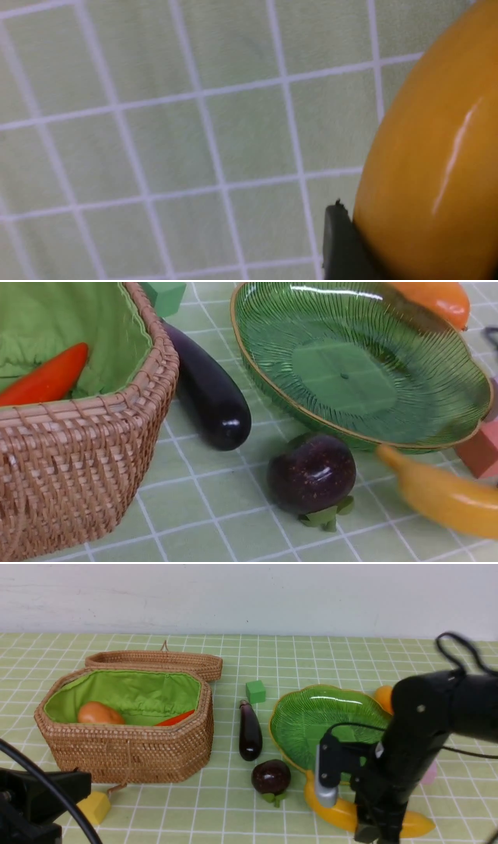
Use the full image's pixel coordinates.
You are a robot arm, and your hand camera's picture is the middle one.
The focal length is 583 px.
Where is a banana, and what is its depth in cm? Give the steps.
Position in the image: (462, 502)
Endpoints: (445, 527), (461, 477)
Size in the image = √((461 − 445)² + (527 − 477)²) = 52 px
Actual size ≈ 3.5 cm
Depth = focal length × actual size ÷ size in the image = 583 × 3.5 ÷ 52 = 39.2 cm
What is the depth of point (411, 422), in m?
0.540
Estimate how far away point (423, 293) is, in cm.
61.6
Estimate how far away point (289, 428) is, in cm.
51.1
